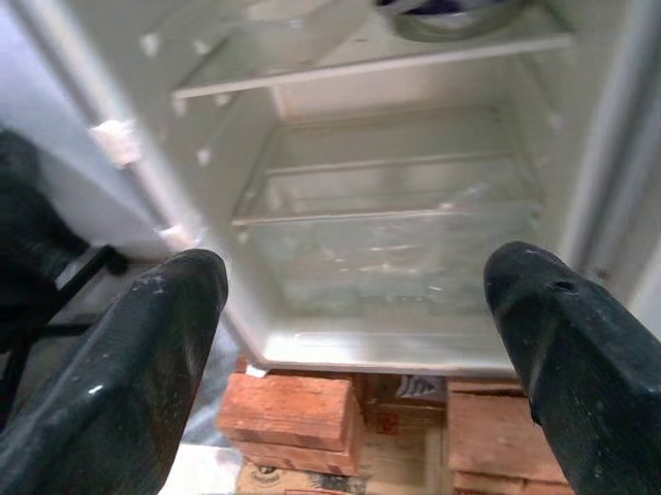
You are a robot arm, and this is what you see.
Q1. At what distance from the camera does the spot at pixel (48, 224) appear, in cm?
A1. 87.2 centimetres.

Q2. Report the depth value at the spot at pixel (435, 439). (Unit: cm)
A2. 76.4 centimetres.

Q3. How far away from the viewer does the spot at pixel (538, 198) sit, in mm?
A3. 453 millimetres.

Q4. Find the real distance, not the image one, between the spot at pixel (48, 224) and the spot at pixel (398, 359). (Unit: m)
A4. 0.753 metres.

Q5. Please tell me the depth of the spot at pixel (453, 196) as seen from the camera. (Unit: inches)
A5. 21.1 inches.

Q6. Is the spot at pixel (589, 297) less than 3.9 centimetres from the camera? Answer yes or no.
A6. No.

